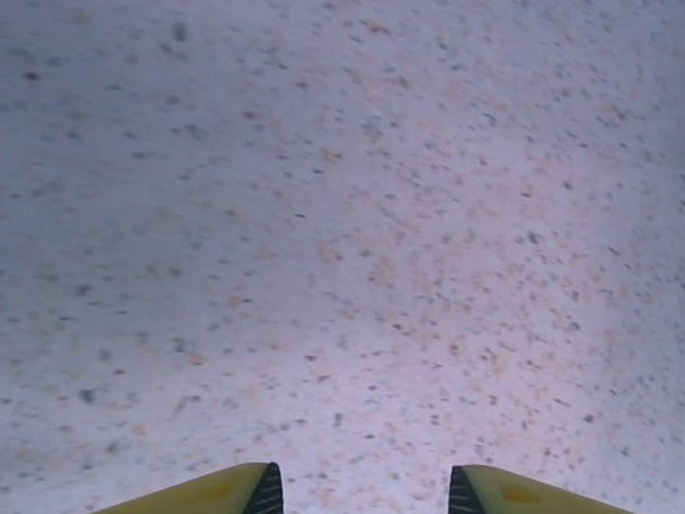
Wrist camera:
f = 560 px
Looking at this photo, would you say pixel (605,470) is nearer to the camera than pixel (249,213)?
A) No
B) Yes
A) No

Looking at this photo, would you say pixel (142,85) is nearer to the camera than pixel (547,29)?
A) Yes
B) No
A) Yes

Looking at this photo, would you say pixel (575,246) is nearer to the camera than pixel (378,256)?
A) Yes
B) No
B) No

